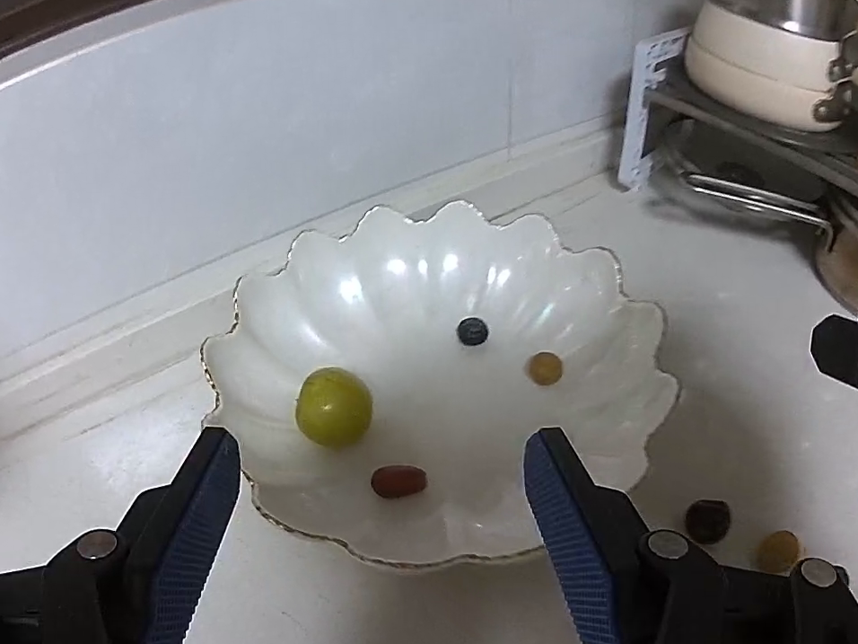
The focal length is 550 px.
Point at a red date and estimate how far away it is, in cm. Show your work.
Position in the image: (399, 480)
Opposite edges: (371, 482), (427, 482)
Span in the image = 427 − 371 = 56 px
Actual span ≈ 3.3 cm
Depth = focal length × actual span / span in the image = 550 × 3.3 / 56 = 32.4 cm
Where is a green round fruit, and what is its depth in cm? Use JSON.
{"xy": [334, 408], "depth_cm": 31.3}
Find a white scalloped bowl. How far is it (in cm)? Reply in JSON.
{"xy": [450, 260], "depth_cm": 42.2}
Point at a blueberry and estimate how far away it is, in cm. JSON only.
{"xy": [472, 332], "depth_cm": 38.9}
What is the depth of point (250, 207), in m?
0.404
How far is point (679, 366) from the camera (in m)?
0.368
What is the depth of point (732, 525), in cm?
26.7
